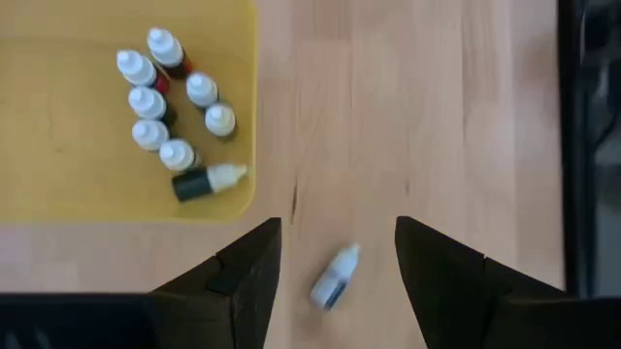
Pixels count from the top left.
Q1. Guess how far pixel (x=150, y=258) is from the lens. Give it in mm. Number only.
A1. 219

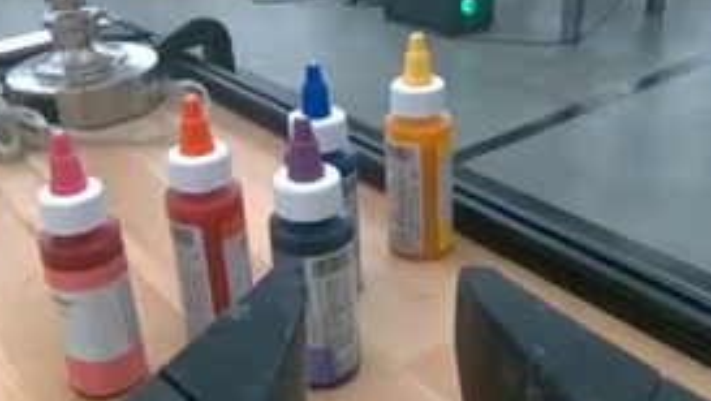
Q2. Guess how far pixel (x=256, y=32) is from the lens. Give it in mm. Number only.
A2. 4233

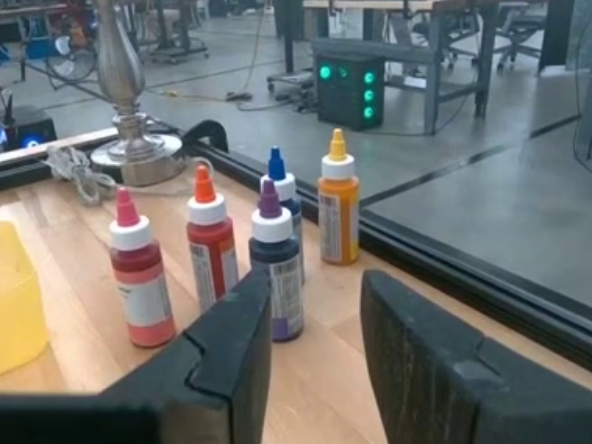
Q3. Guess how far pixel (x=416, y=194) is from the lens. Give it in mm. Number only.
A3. 3025

